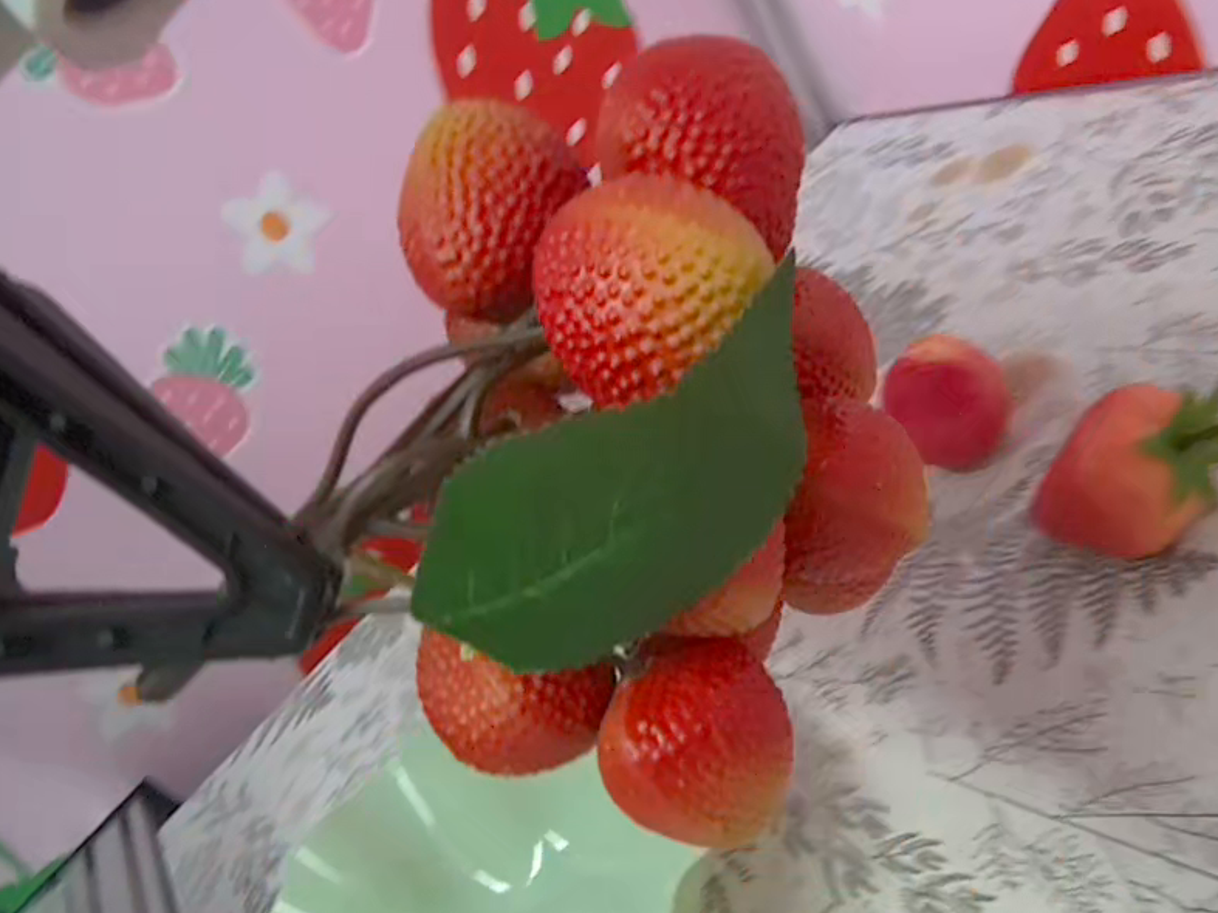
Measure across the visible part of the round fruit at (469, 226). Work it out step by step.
True size: about 2.8 cm
Opposite edges: (433, 300), (526, 111)
Size in the image = sqrt((526 - 433)^2 + (300 - 111)^2) = 211 px
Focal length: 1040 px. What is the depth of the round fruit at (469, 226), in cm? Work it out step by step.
Distance = focal length * true size / size in the image = 1040 * 2.8 / 211 = 13.8 cm
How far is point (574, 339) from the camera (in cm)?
12.9
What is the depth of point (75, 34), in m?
0.137
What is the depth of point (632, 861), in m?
0.420
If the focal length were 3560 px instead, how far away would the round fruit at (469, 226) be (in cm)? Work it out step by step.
Distance = focal length * true size / size in the image = 3560 * 2.8 / 211 = 47.2 cm
